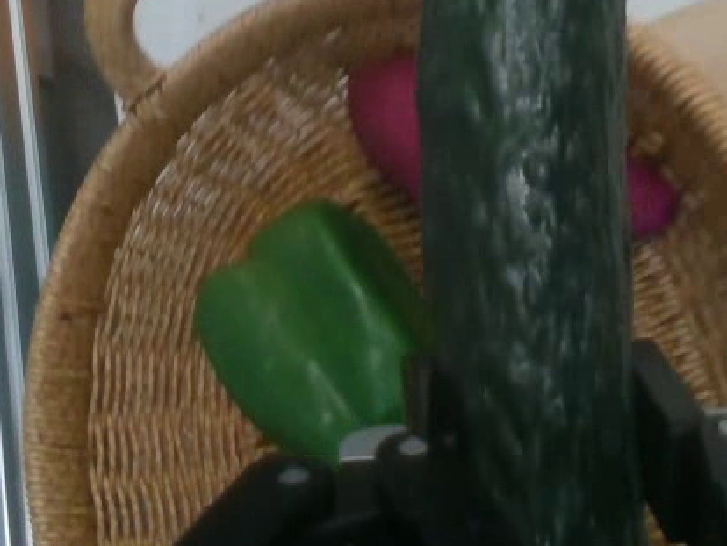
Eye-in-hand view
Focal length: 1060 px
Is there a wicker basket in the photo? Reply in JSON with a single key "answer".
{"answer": "yes"}
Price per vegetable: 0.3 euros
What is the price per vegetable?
The price per vegetable is 0.3 euros.
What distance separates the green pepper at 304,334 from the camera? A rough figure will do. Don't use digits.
thirteen inches
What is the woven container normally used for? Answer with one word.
Storage
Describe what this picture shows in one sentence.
A black gripper holds a dark green cucumber over a woven basket that contains a green pepper and something purplish-pink.
